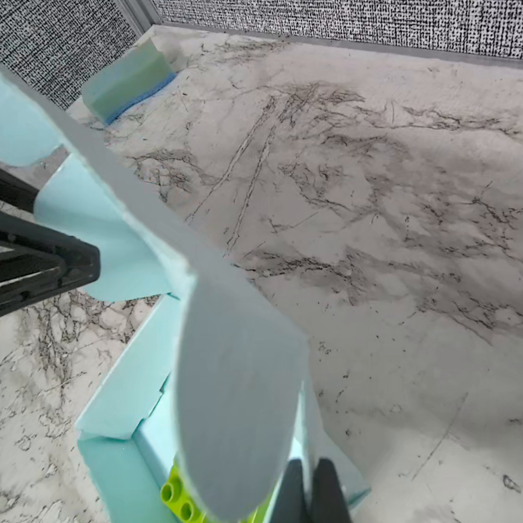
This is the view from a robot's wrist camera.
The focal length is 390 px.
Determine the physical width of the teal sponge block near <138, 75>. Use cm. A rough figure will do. 6 cm
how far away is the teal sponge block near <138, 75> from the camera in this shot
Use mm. 489 mm
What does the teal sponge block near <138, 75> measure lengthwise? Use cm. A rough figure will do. 11 cm
